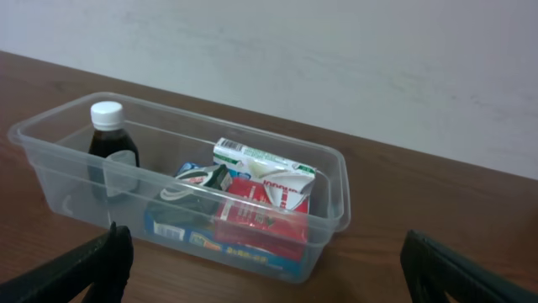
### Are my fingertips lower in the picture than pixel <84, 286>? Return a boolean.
False.

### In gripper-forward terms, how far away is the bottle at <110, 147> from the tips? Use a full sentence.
The approach-axis offset between the TCP and the bottle at <110, 147> is 186 mm.

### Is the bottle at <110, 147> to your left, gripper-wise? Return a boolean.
True

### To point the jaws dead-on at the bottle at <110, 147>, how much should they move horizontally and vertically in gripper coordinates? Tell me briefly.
It's 165 mm to the left and 44 mm down.

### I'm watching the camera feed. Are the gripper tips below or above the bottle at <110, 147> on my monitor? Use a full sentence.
The gripper tips appear below the bottle at <110, 147> in the image.

